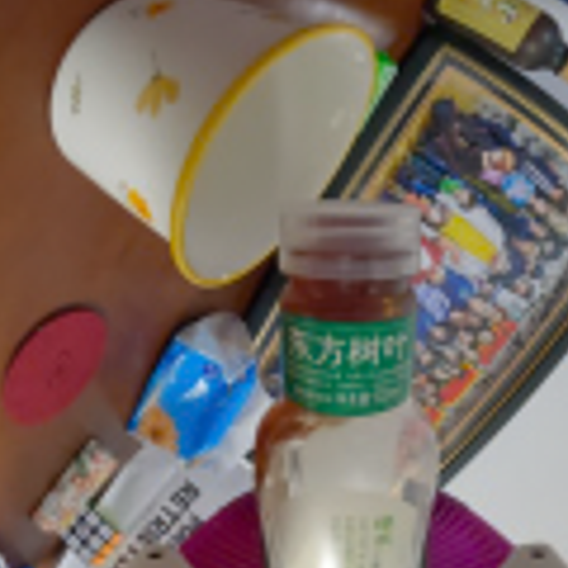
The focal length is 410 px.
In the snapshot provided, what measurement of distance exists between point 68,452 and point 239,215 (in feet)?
0.91

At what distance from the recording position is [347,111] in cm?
14.5

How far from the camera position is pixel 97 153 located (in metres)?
0.12

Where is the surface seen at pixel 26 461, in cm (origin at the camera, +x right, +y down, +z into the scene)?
(-19.4, 11.8, 23.3)

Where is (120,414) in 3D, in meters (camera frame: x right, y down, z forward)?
(-0.155, 0.115, 0.349)

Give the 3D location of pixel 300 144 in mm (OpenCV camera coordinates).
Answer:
(4, -47, 134)

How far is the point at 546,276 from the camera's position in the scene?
16.01 inches

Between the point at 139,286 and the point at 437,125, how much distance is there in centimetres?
33.5

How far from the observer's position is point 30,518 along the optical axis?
10.55 inches

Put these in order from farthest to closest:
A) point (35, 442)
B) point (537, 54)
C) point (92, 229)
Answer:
point (537, 54) > point (35, 442) > point (92, 229)

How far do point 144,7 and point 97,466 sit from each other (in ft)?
1.12

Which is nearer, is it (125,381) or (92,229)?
(92,229)

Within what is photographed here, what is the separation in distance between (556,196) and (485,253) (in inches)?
4.29

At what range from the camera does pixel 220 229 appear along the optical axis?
0.415ft

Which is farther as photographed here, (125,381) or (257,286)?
(257,286)

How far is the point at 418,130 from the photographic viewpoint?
1.330ft

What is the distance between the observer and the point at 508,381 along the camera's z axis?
44.0 centimetres

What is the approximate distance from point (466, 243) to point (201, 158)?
1.282 ft

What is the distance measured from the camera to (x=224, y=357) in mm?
350

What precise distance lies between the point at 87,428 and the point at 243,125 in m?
0.30

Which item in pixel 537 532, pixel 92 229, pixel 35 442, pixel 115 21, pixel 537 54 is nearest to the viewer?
pixel 115 21

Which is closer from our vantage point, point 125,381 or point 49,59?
point 49,59

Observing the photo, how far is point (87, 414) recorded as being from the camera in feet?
0.95
